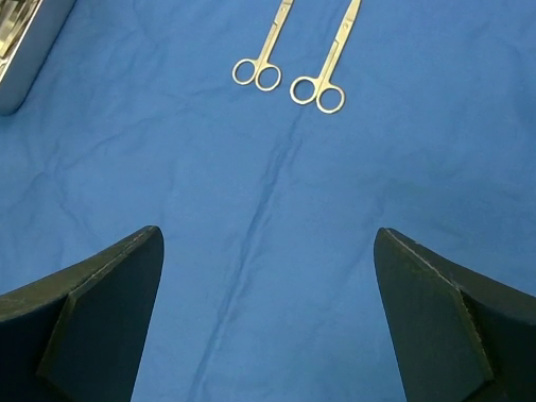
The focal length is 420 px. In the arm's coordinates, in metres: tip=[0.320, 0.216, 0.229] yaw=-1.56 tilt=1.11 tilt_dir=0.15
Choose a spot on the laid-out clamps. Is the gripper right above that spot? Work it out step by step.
Laid-out clamps: pixel (330, 62)
Where the gripper would land: (331, 255)
Offset right in the image ~ 0.004 m
Offset up in the image ~ 0.182 m
Image right, in the arm's axes = (cos(yaw), sin(yaw)) = (cos(-1.56), sin(-1.56)) = (0.011, -1.000)
Image up, in the arm's axes = (-sin(yaw), cos(yaw)) = (1.000, 0.011)
Move = offset right * image right + offset up * image up = 0.004 * (0.011, -1.000) + 0.182 * (1.000, 0.011) = (0.182, -0.002) m
New position = tip + move = (0.320, 0.216) + (0.182, -0.002) = (0.502, 0.214) m
Length of the move = sqrt(0.182**2 + (-0.002)**2) = 0.182 m
Lined up (within 0.02 m)? 0.182 >= 0.02, so no
